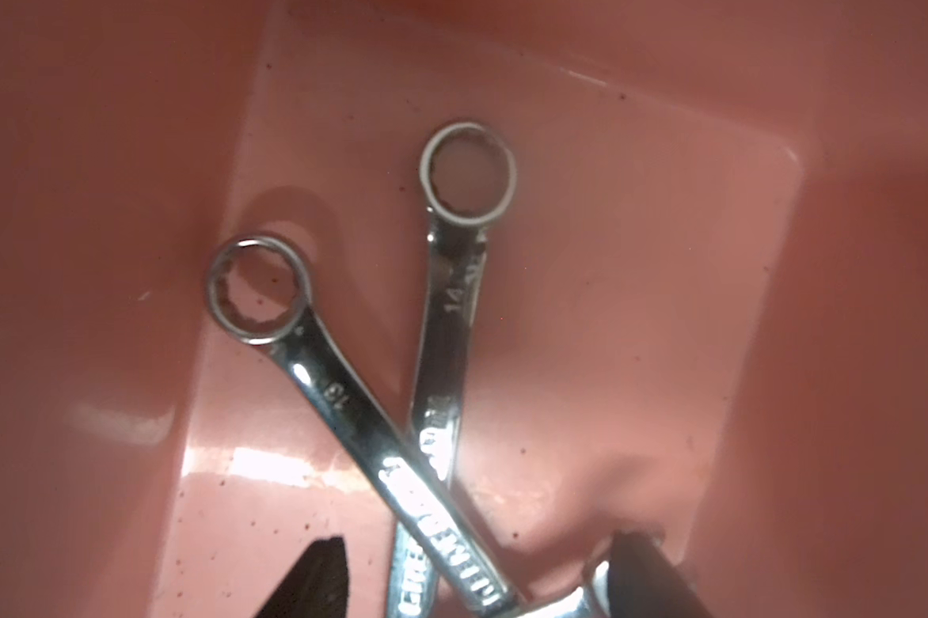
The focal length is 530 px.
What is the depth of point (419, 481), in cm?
12.8
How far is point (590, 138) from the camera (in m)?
0.13
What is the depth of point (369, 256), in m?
0.13
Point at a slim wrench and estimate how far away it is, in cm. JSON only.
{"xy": [296, 341], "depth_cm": 12.0}
